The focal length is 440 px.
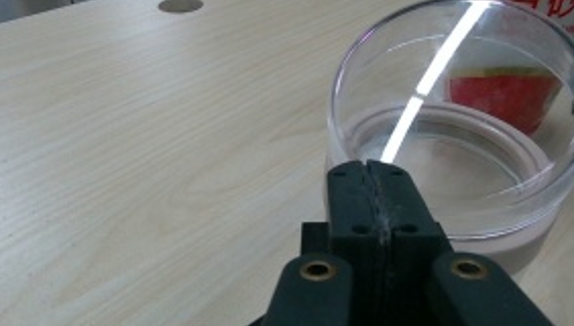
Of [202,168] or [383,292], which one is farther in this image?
[202,168]

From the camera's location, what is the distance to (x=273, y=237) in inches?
9.41

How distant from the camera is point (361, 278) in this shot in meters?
0.080

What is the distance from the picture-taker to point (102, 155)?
28.9 cm

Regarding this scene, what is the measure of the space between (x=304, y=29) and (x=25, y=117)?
0.245m

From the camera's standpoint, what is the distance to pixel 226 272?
22.4 cm

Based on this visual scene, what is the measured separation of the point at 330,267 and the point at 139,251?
0.182 m

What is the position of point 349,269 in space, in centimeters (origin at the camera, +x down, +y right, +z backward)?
(1.7, 1.0, -7.1)

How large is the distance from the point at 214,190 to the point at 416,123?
139 mm

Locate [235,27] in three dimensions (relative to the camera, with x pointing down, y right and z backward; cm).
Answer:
(-12.9, -4.8, -43.0)

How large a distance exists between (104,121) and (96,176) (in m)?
0.056

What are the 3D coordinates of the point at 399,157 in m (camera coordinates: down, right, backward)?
(-0.002, 0.043, -0.165)

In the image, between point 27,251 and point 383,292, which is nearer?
point 383,292

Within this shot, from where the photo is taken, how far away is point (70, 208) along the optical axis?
0.840 feet

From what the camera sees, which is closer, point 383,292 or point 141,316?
point 383,292

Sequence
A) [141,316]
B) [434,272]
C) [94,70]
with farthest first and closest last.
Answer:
[94,70]
[141,316]
[434,272]

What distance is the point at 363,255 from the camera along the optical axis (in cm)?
8.0

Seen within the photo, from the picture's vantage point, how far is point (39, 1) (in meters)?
1.138

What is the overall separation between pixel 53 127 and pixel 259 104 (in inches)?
5.46

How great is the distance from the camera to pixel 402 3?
0.485m

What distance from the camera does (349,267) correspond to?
0.237 ft

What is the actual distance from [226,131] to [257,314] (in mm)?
141

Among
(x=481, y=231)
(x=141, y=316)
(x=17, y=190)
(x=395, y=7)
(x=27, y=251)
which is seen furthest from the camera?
(x=395, y=7)
